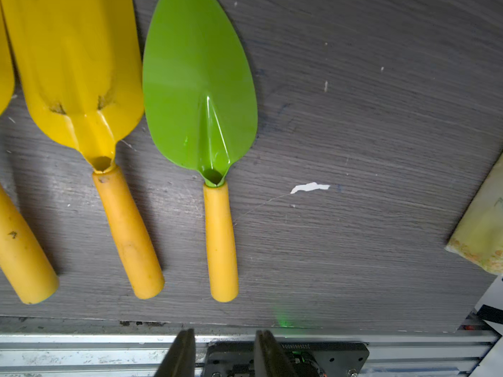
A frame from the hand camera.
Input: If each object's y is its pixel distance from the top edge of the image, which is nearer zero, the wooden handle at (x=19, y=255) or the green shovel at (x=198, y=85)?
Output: the green shovel
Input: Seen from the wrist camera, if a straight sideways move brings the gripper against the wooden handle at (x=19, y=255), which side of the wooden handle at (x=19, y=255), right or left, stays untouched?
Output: left
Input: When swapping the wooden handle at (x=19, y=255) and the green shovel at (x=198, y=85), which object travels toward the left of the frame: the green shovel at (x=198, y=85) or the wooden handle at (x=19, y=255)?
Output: the green shovel
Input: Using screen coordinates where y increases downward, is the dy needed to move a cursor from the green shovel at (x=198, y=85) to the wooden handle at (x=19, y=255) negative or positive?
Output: positive
